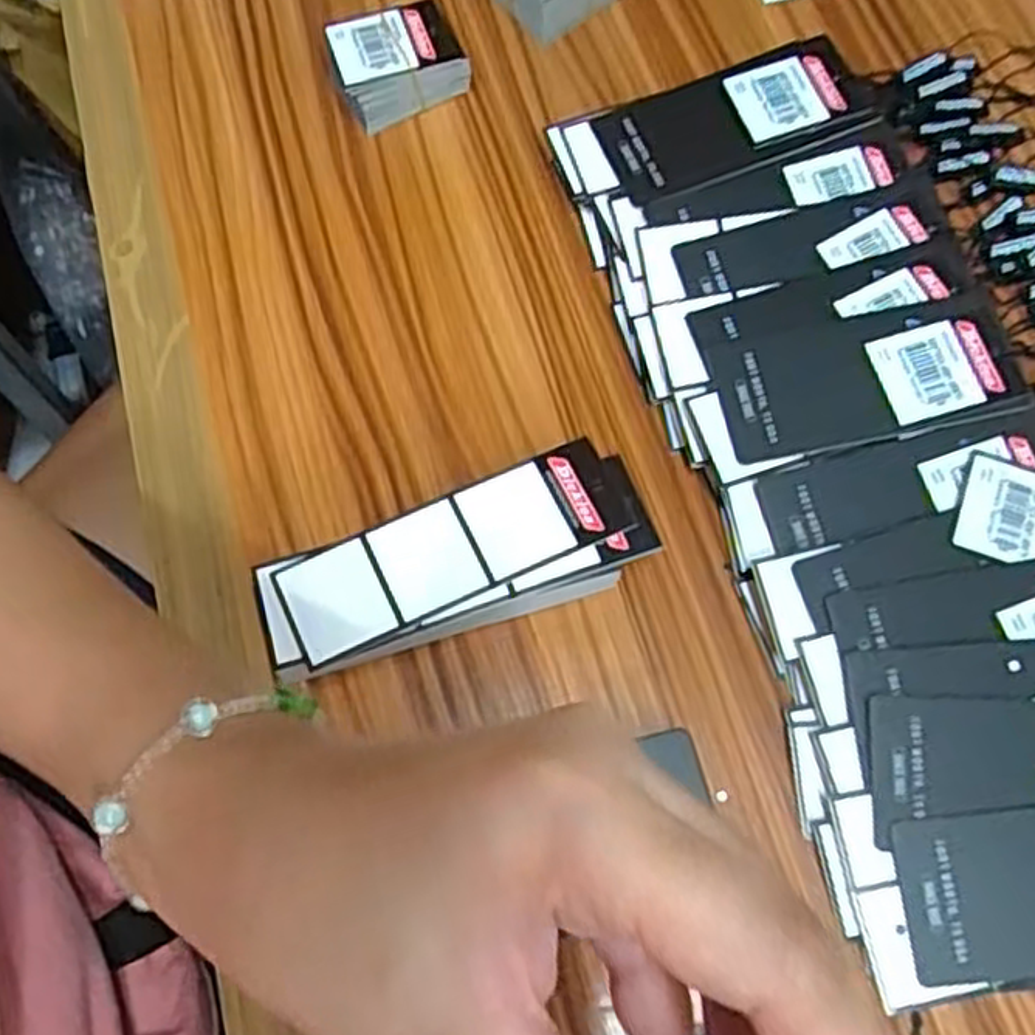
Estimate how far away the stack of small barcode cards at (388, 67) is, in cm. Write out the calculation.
Edges: (337, 86), (454, 33)
Actual span ≈ 5.6 cm
Span in pixels = √((454 − 337)² + (86 − 33)²) = 128 px
Focal length ≈ 1000 px
Depth = focal length × actual span ÷ span in pixels = 1000 × 5.6 ÷ 128 = 43.8 cm
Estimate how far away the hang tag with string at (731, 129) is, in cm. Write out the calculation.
Edges: (562, 182), (862, 79)
Actual span ≈ 13.0 cm
Span in pixels = √((862 − 562)² + (182 − 79)²) = 317 px
Depth = focal length × actual span ÷ span in pixels = 1000 × 13.0 ÷ 317 = 41.0 cm
